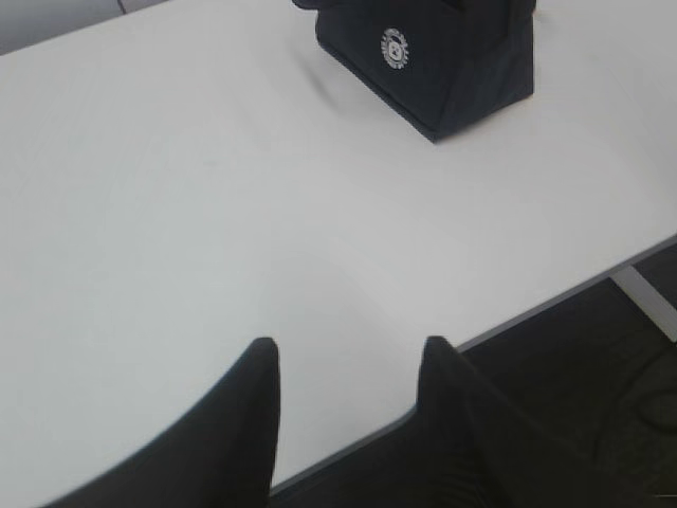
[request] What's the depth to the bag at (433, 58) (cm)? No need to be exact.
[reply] 44cm.
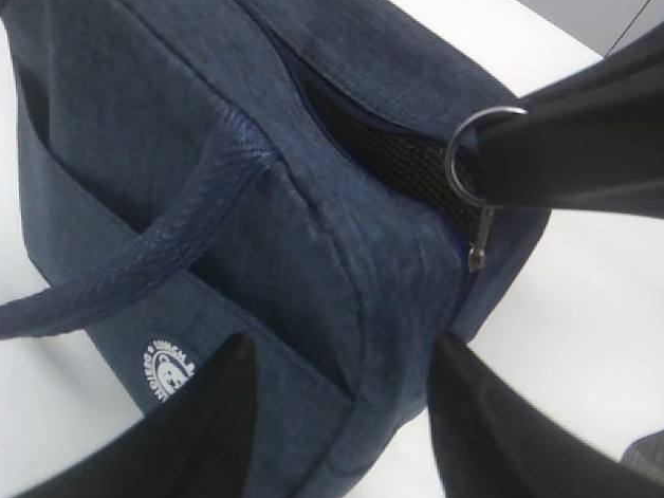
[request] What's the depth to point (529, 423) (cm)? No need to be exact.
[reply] 8cm.
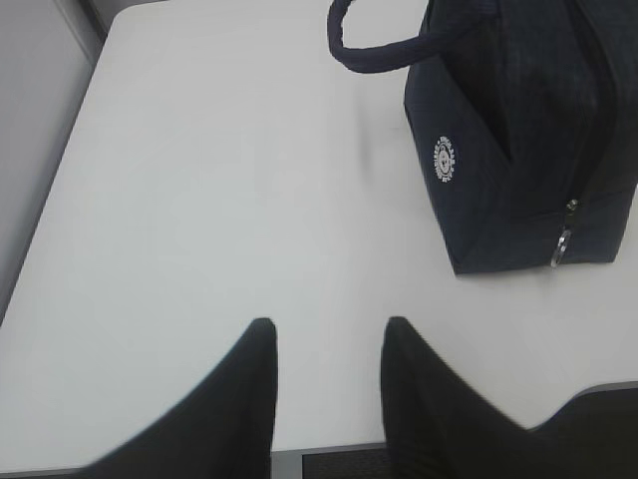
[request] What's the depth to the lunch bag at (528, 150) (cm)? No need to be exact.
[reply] 28cm.
